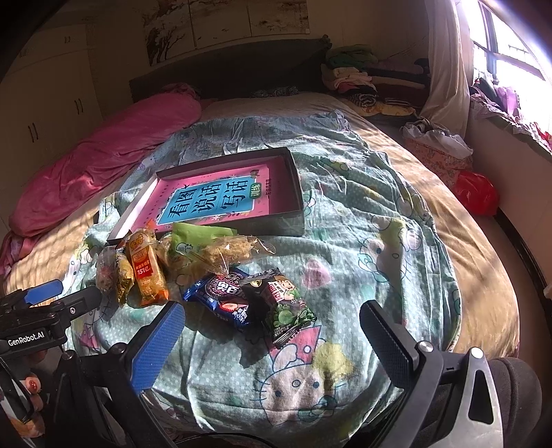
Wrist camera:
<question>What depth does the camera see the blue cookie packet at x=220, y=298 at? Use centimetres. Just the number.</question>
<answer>19.5</answer>
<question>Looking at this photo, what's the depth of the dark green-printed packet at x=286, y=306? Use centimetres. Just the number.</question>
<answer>17.7</answer>
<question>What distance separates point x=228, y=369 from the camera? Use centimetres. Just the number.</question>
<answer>16.5</answer>
